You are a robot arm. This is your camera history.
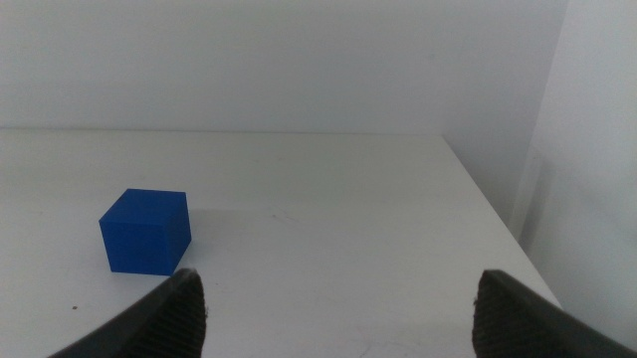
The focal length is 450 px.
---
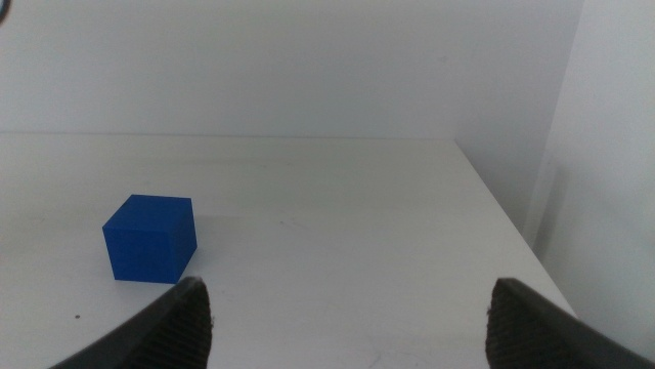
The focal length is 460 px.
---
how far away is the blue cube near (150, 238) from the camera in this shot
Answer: 35.1 cm
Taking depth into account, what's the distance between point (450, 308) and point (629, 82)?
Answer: 34.6 cm
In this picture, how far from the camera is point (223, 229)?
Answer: 44.0 cm
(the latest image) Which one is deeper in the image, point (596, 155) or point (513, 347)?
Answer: point (596, 155)
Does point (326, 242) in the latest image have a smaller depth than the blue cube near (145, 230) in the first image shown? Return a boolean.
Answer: false
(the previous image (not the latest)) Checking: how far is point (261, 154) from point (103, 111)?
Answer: 23.7 cm
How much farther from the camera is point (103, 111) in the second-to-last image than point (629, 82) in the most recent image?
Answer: 12.7 cm
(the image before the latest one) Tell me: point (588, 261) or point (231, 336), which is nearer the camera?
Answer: point (231, 336)
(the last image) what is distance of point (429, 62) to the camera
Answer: 60.5 cm
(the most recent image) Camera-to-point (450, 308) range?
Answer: 35.2 cm
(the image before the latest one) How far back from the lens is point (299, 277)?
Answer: 36.9 cm
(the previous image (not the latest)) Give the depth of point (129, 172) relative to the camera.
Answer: 52.8 cm
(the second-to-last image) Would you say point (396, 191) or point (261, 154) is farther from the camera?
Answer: point (261, 154)
